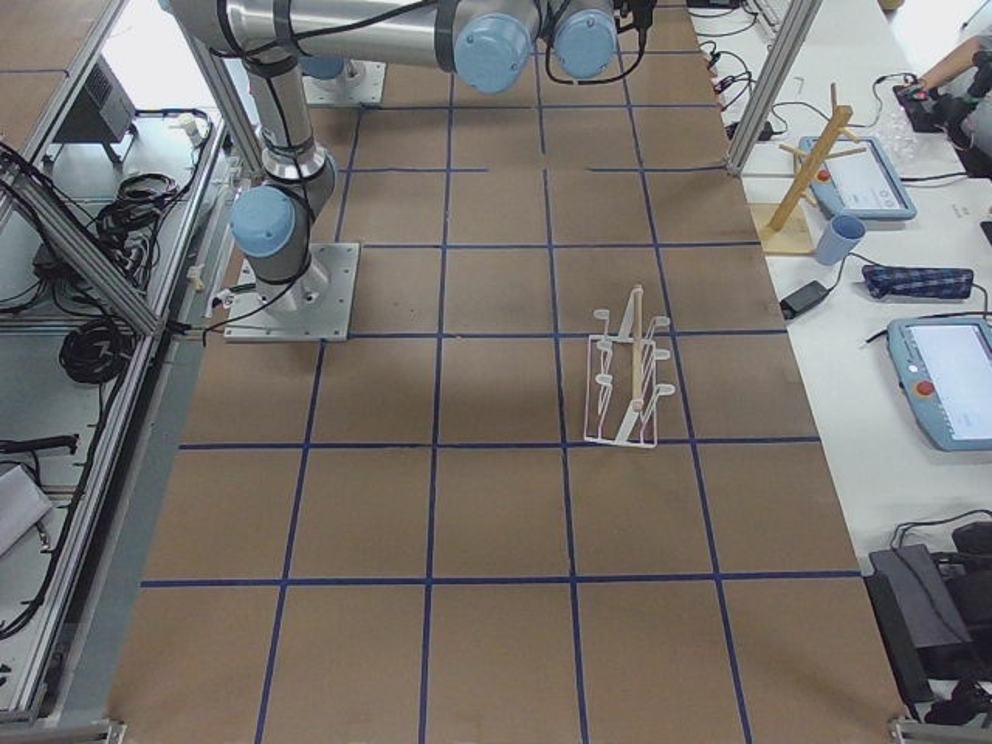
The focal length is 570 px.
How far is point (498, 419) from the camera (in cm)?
108.8
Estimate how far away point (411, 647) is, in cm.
89.8
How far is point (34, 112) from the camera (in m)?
1.49
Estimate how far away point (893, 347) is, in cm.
121.1
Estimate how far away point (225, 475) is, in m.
1.03
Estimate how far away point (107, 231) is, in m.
2.11
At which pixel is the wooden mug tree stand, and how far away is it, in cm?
(788, 223), 139.9 cm
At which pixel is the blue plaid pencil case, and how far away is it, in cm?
(882, 281), 130.3 cm
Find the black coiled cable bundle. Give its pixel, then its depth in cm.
(92, 352), 198.5 cm
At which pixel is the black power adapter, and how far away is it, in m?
(814, 292), 1.303 m
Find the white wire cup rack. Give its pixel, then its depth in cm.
(622, 375), 112.4 cm
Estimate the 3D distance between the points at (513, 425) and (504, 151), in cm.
75.3
